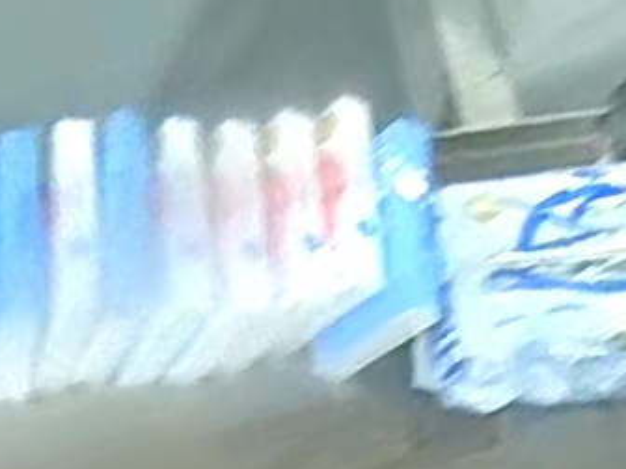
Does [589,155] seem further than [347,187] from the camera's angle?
Yes

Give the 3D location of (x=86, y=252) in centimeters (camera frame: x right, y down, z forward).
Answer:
(-11.3, 0.9, 58.6)

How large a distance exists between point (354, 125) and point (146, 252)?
134 mm

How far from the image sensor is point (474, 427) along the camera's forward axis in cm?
61.3

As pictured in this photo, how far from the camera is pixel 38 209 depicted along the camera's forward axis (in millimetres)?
600

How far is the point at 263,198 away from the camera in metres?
0.600

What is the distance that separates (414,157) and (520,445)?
161 mm

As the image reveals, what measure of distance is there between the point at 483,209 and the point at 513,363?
0.264 feet

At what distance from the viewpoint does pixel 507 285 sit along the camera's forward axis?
1.894ft

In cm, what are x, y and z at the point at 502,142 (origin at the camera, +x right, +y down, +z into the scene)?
(11.8, -5.8, 72.9)

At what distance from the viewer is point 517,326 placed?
569mm

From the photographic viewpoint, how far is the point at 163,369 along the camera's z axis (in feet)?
1.991

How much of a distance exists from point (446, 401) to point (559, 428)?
68mm

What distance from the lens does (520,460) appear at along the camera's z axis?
608mm

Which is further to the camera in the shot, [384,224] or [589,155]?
[589,155]

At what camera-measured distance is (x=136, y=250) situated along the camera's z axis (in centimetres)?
58.5

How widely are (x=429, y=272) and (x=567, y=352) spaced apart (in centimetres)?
7.9

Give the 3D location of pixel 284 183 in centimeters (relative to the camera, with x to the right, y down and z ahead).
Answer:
(-1.5, -2.7, 60.6)

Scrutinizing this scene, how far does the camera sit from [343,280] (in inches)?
22.76

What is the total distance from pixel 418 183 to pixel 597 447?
170mm
